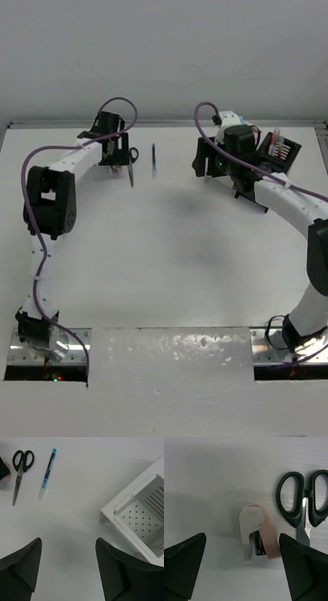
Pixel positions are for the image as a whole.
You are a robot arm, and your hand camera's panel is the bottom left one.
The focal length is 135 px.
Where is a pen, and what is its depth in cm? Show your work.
Position in the image: (47, 474)
Endpoints: (40, 499), (55, 448)
Size in the image = √((55 − 40)² + (499 − 448)²) = 53 px
Physical size ≈ 14.1 cm
Distance = focal length × physical size ÷ size in the image = 135 × 14.1 ÷ 53 = 35.9 cm
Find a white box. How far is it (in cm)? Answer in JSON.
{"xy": [120, 505], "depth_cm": 17.5}
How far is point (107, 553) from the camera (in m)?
0.102
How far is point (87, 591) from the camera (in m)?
0.285
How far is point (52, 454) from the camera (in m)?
0.351
